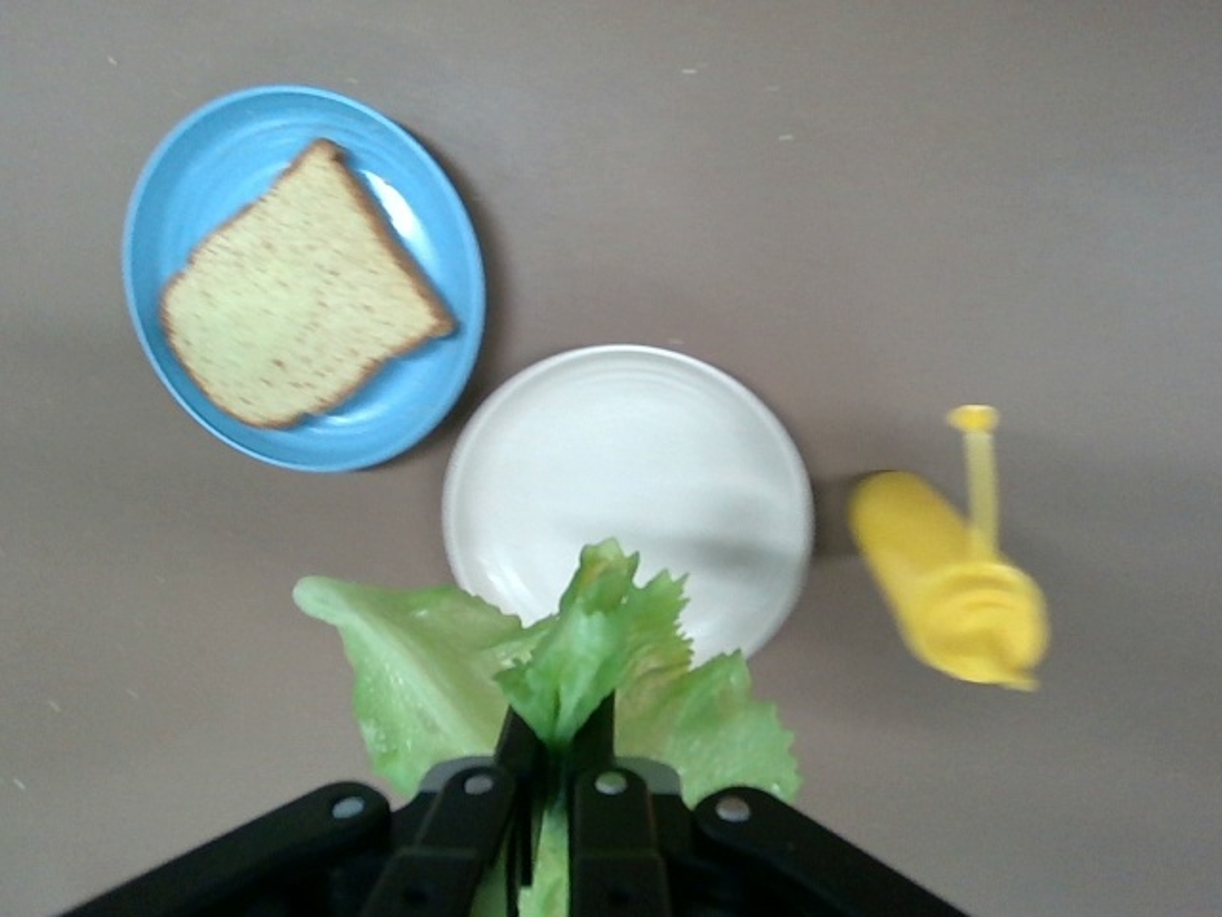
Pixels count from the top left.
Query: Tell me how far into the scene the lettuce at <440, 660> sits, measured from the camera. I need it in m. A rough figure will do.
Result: 0.15 m
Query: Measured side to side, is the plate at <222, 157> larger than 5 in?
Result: Yep
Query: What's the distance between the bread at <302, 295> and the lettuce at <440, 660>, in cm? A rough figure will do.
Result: 30 cm
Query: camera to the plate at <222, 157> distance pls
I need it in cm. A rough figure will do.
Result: 40 cm
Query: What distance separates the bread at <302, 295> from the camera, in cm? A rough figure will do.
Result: 39 cm
